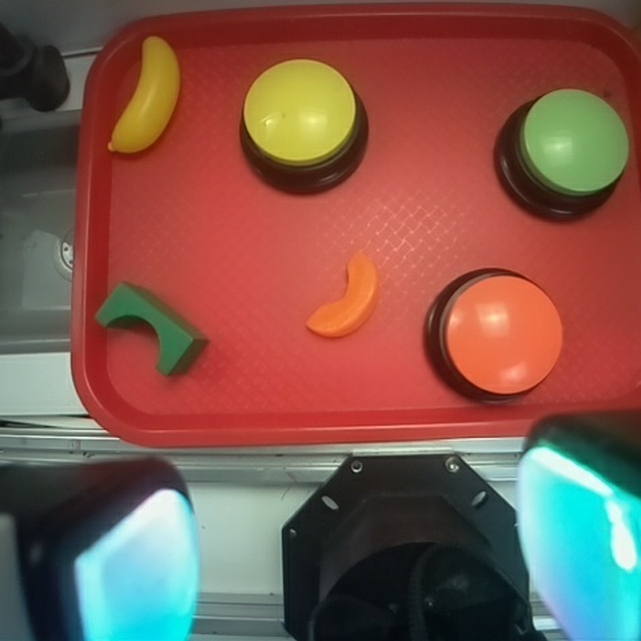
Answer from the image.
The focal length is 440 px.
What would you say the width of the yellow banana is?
I'd say 2.7 cm.
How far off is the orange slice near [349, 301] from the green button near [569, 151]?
Just about 17.0 cm.
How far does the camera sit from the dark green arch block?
26.0 cm, roughly.
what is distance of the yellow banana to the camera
I'd say 28.5 cm.
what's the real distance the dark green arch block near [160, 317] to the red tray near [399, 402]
They're about 15.8 cm apart.
